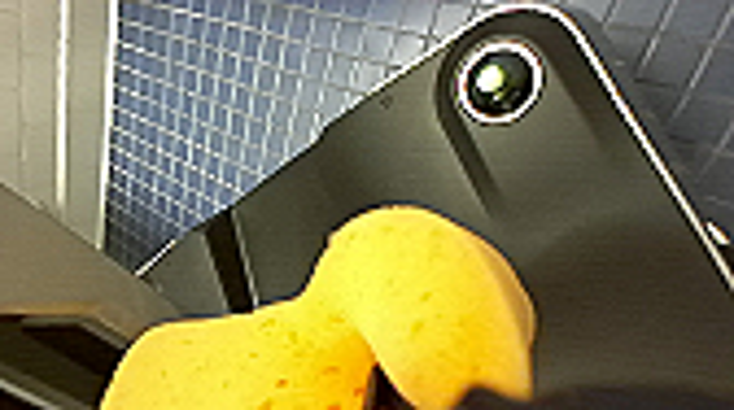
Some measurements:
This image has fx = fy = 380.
farther from camera: pixel (72, 207) or the round fitting seen at (500, 80)?
pixel (72, 207)
How far off is the round fitting seen at (500, 80) from pixel (626, 37)?
0.308 m
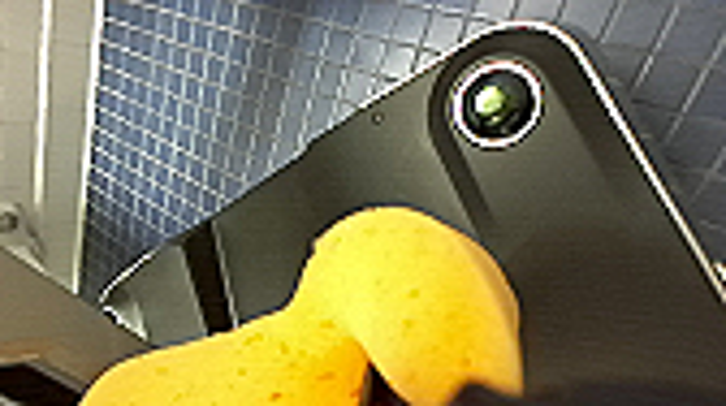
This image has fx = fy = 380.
farther from camera: pixel (365, 136) or pixel (166, 334)?
pixel (166, 334)
How far off is pixel (490, 36) from pixel (200, 235)?
0.376 m
